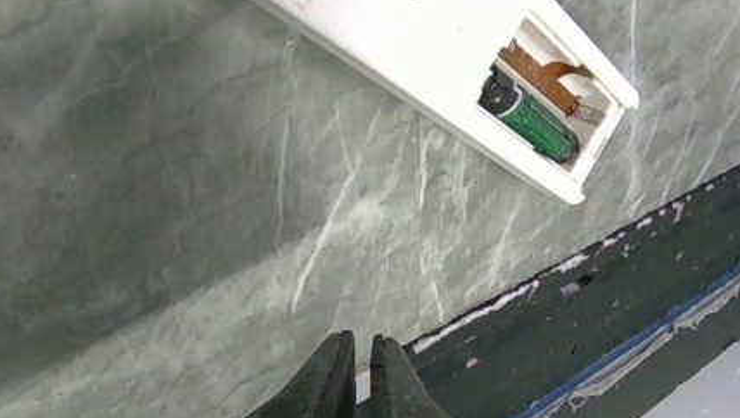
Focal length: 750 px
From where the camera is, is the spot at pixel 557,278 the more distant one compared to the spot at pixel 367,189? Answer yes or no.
yes
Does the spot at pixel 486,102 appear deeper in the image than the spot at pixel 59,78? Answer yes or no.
yes
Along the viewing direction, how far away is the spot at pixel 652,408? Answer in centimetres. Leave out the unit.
35
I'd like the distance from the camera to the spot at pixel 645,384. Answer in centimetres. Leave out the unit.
32
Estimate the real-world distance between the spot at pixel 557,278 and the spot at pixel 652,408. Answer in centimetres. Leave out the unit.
14
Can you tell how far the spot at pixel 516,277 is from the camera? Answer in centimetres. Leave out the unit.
24
